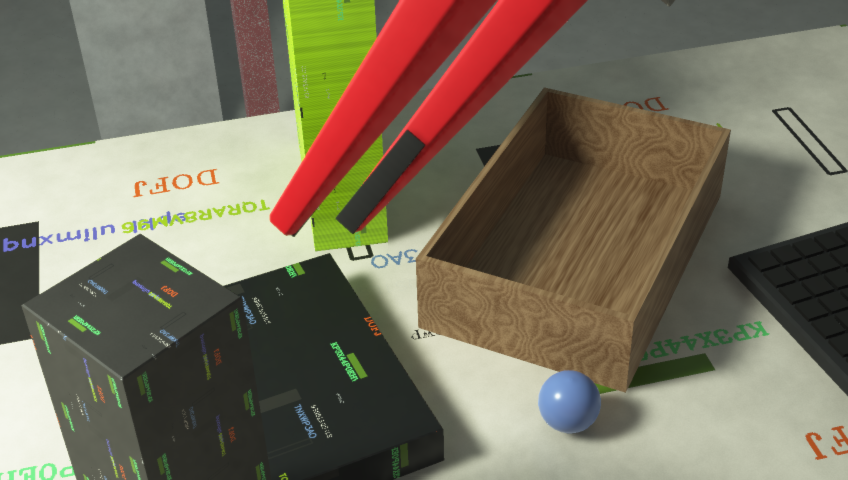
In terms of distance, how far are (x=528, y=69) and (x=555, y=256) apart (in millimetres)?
1895

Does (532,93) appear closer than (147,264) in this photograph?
No

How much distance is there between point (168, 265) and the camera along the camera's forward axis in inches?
22.33

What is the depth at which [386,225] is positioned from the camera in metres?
0.92

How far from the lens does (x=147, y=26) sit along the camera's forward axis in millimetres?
2355

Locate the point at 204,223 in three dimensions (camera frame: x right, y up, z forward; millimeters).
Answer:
(-173, 13, 958)

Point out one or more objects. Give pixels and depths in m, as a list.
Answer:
- ball [569,401]: 0.753 m

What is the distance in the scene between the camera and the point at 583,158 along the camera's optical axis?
100.0cm

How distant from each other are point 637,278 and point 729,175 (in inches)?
6.27

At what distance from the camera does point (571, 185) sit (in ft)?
3.21

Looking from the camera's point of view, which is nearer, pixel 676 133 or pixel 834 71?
pixel 676 133

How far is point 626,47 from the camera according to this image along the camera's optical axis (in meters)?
2.82

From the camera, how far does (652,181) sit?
98.1 cm

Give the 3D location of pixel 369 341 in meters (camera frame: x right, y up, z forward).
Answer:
(-0.036, -0.067, 0.805)

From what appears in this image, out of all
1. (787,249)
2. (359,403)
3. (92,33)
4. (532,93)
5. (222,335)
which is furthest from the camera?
(92,33)

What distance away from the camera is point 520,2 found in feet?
1.15

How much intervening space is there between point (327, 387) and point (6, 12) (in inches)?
100.52

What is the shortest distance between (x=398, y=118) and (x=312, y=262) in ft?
0.79
